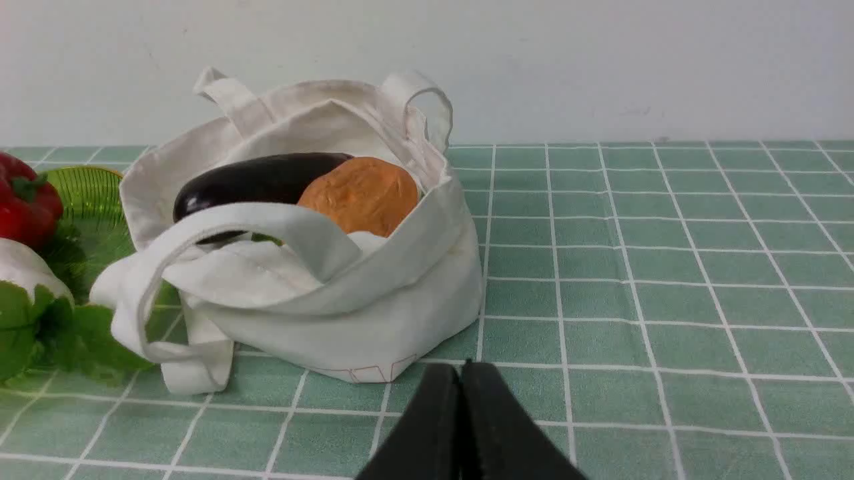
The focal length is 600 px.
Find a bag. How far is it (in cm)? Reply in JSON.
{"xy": [345, 302], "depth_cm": 28.8}
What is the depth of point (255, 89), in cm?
60.4
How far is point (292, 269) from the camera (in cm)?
28.8
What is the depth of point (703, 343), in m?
0.368
